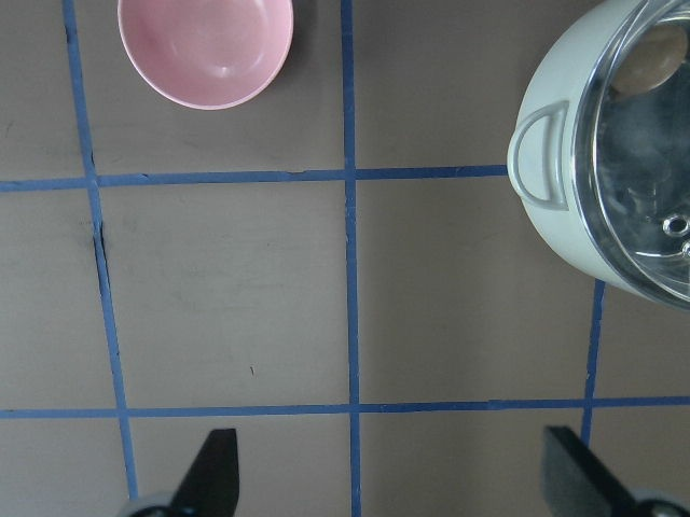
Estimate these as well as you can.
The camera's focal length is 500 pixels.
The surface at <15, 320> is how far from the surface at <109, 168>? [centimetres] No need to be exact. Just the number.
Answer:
19
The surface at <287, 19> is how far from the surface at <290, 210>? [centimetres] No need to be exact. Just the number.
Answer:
16
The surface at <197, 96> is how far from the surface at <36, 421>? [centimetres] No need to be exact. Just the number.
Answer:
38
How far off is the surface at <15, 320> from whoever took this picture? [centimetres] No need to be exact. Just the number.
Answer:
49
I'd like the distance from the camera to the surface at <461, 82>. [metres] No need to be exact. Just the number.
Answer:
0.44
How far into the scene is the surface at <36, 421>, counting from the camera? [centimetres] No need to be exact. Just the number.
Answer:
52
